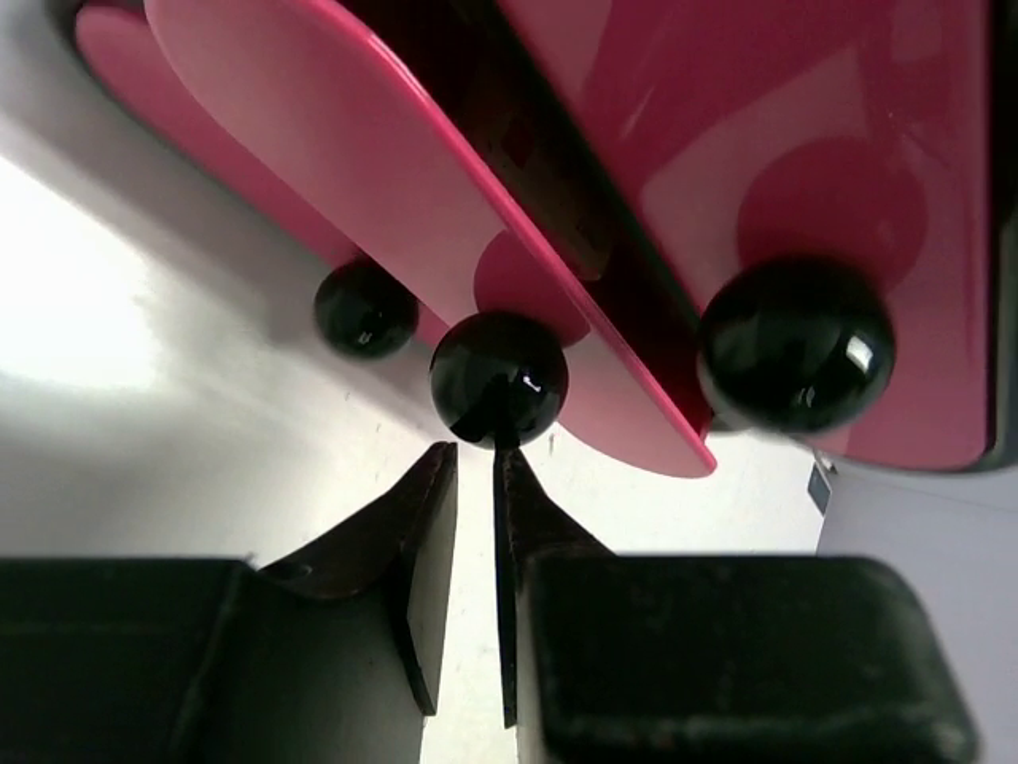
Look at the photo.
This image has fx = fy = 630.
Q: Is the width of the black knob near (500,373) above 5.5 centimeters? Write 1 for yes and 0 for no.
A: 0
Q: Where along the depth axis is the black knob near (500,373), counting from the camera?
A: 5.2 inches
